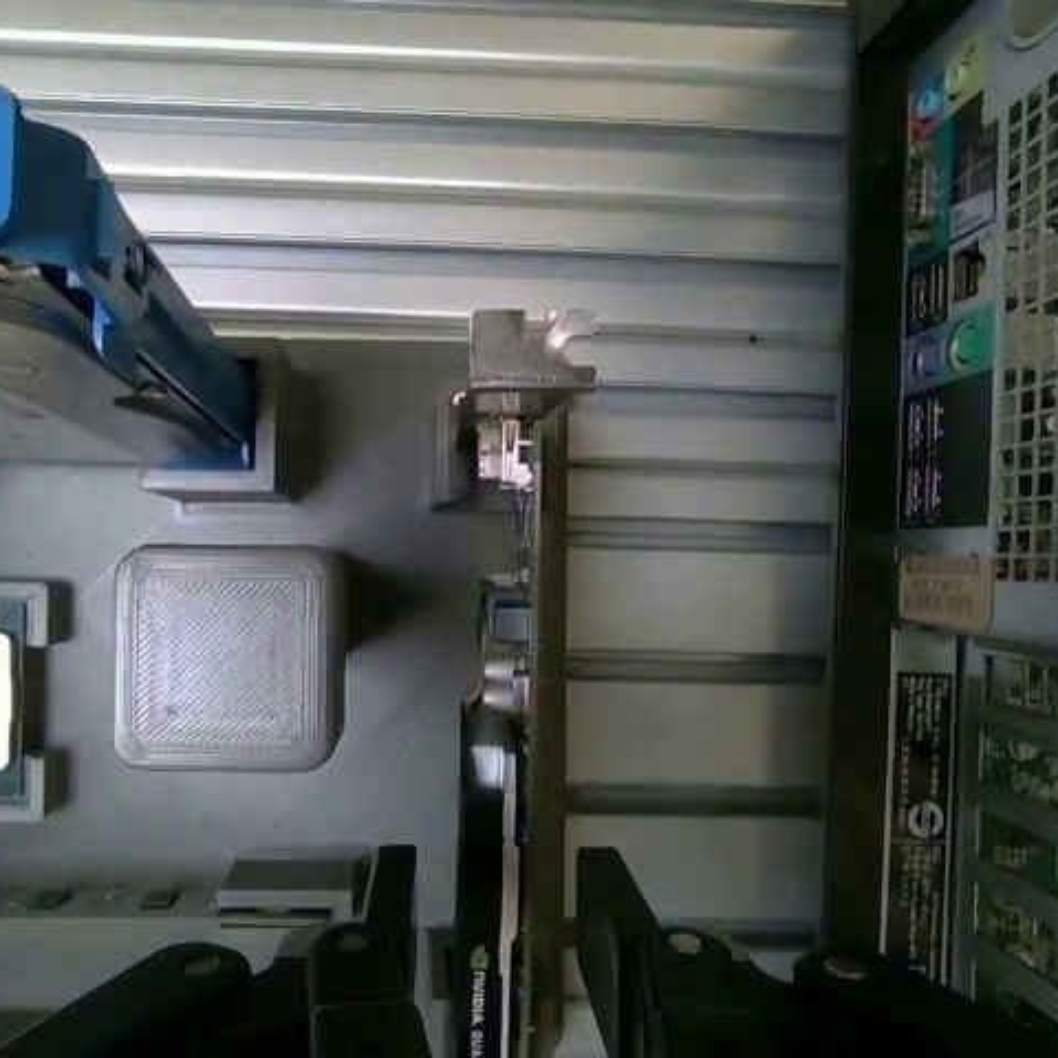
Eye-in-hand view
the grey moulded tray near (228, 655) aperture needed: 28 millimeters.
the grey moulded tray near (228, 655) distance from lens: 108 millimeters.
